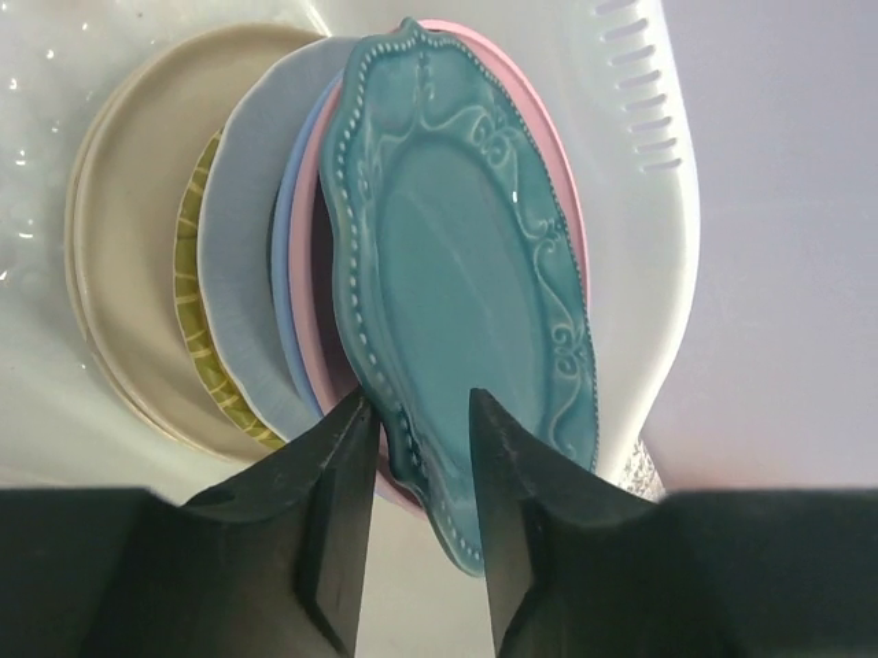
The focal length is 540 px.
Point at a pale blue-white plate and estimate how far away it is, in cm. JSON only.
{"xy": [264, 126], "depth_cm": 18.1}
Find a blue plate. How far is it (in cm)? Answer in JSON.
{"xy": [279, 259], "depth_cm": 14.8}
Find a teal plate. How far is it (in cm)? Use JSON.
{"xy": [458, 288], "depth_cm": 18.8}
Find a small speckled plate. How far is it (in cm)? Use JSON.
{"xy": [217, 383], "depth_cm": 20.3}
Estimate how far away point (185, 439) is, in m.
0.223
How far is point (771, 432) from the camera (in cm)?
54.4
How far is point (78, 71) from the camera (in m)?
0.207
